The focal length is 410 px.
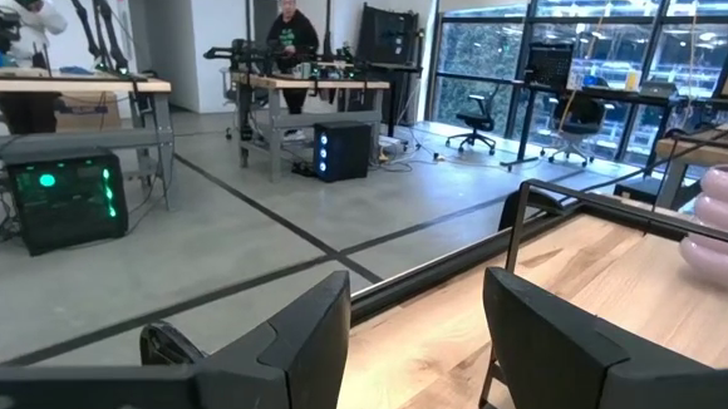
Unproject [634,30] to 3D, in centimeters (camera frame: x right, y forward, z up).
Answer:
(239.1, 351.6, 153.6)

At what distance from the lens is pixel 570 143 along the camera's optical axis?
12.200 feet

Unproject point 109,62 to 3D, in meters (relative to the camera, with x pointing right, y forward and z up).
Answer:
(-1.514, 2.481, 0.848)

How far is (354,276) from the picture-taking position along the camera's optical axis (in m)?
1.81

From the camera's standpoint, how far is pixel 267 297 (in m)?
1.62

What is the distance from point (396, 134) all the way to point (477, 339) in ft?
12.81

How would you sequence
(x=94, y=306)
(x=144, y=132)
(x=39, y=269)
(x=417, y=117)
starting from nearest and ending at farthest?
(x=94, y=306) < (x=39, y=269) < (x=144, y=132) < (x=417, y=117)

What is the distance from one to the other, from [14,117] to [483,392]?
102.87 inches

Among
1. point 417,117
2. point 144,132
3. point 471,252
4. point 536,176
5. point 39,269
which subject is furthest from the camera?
point 417,117

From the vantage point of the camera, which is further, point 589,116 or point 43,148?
point 589,116

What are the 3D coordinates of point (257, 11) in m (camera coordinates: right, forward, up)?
(-1.106, 4.331, 2.015)

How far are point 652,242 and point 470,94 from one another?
4.09 metres

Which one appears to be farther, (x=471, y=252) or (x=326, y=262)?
(x=326, y=262)

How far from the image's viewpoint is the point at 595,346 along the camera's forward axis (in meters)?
0.06

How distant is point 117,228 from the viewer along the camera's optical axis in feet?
6.71

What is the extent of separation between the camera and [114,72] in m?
2.30

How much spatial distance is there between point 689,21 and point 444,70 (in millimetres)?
2232

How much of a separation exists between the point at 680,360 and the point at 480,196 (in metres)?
3.02

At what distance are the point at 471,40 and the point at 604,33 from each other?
128.0cm

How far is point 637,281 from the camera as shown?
1.394 feet

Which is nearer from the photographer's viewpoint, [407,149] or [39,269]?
[39,269]

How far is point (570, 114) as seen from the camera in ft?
11.67

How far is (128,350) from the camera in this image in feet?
4.36
